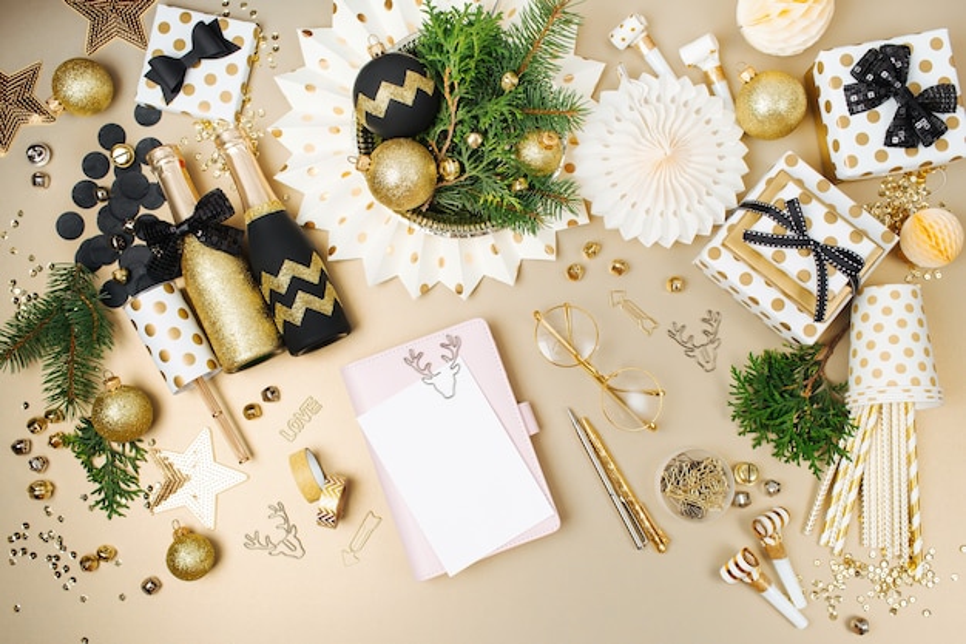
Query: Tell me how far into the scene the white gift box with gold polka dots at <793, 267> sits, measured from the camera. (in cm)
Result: 81.7 cm
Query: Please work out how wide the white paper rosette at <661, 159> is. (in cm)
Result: 14.7 cm
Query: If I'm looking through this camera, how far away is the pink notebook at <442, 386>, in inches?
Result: 34.1 in
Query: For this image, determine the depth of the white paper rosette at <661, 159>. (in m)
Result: 0.838 m
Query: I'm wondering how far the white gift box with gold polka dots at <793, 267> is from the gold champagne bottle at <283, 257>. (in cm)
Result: 41.4 cm
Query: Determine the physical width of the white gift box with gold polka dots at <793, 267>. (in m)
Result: 0.121 m
